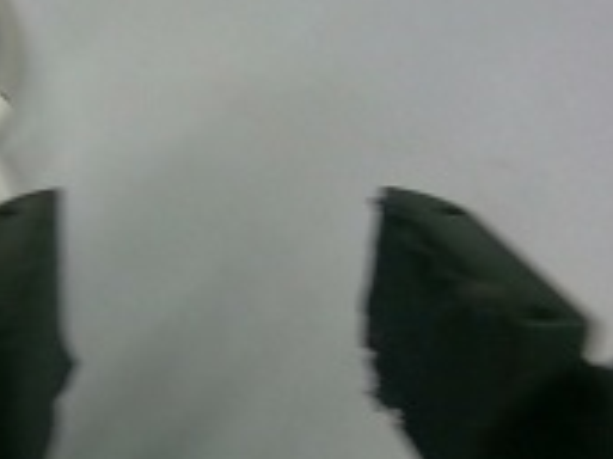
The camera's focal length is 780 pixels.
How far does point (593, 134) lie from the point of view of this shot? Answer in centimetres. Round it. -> Somewhere near 22 centimetres.
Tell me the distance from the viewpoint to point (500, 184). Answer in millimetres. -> The camera is 209 millimetres from point (500, 184).
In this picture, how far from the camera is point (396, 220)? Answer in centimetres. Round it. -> About 10 centimetres from the camera.
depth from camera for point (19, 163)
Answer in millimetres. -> Point (19, 163) sits about 196 millimetres away.
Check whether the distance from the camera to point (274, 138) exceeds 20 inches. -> No.
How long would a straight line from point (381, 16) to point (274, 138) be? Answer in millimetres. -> ~52 millimetres
